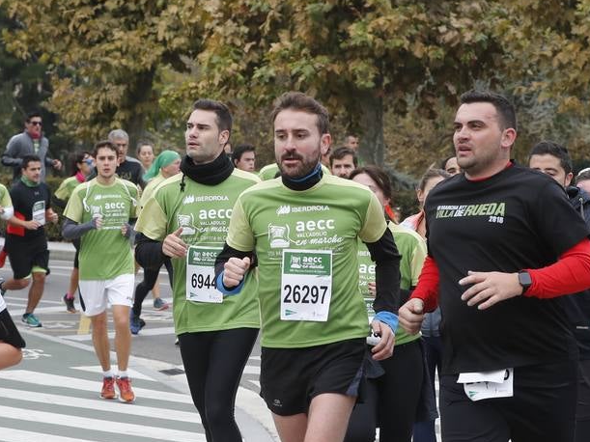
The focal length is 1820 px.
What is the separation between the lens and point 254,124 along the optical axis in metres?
46.0

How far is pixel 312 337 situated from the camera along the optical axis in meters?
6.97

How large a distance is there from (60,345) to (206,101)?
9168 millimetres

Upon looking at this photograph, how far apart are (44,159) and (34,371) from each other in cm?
756

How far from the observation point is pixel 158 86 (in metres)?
40.5

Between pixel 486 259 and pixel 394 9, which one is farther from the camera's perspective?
pixel 394 9

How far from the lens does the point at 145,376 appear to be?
15.9 meters

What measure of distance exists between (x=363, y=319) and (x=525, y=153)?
112ft

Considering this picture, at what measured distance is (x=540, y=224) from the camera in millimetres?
6317

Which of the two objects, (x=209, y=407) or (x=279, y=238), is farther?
(x=209, y=407)

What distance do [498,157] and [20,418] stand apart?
7.49 m

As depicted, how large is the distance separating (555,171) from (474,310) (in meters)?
2.33

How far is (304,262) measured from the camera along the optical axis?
707 cm

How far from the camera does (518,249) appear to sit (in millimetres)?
6339

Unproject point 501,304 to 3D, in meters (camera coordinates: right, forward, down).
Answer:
(0.72, 6.34, 0.29)

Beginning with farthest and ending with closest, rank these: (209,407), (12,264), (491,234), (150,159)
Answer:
(150,159) > (12,264) > (209,407) > (491,234)

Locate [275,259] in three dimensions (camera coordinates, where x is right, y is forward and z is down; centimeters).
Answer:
(-8, 714, 15)

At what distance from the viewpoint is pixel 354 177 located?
369 inches

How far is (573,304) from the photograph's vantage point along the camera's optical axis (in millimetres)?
7165

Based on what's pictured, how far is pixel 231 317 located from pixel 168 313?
13.5 meters

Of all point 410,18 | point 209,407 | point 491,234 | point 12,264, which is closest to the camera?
point 491,234

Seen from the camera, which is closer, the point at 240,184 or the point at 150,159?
the point at 240,184

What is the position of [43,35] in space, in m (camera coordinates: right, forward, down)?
(-5.21, 37.69, -3.85)
